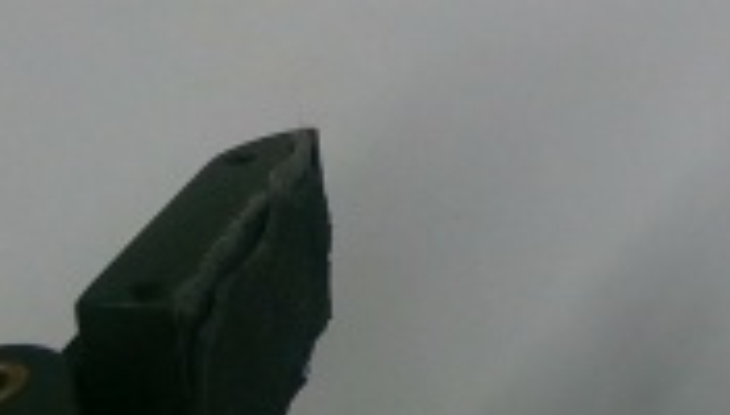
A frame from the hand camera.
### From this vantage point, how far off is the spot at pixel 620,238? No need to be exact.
around 180 mm

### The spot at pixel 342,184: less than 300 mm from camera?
yes

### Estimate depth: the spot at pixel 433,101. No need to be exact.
around 200 mm

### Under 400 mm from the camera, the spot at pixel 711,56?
yes

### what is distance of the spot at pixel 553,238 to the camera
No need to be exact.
around 182 mm

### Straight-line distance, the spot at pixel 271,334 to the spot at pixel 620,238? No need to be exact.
around 109 mm

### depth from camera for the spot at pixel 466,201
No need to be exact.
around 188 mm

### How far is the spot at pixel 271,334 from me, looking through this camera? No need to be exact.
around 89 mm

